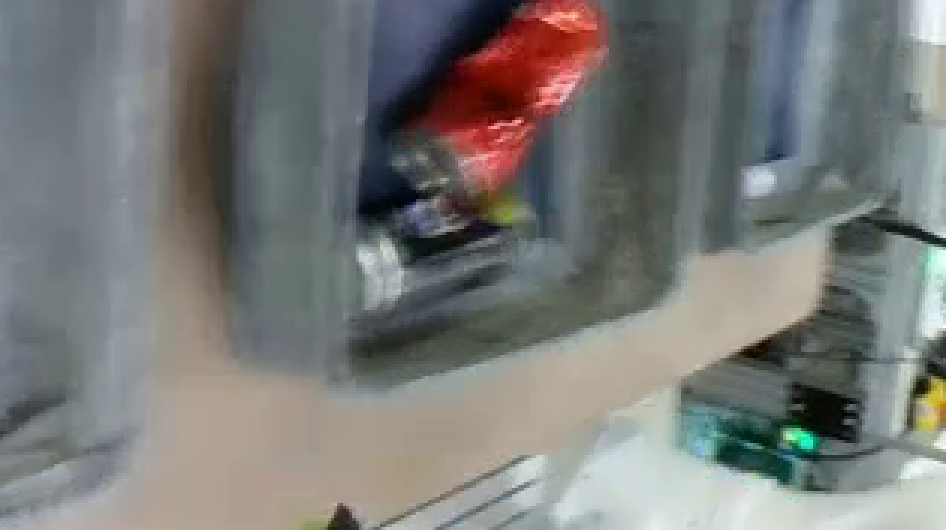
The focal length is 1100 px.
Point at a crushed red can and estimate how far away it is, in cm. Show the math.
Pixel: (465, 149)
Endpoints: (462, 60), (540, 122)
Size in the image = sqrt((540 - 462)**2 + (122 - 60)**2) = 100 px
Real size ~ 5.1 cm
Depth = focal length * real size / size in the image = 1100 * 5.1 / 100 = 56.1 cm
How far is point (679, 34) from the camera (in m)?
0.63
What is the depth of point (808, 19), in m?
0.91
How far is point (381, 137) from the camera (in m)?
0.53
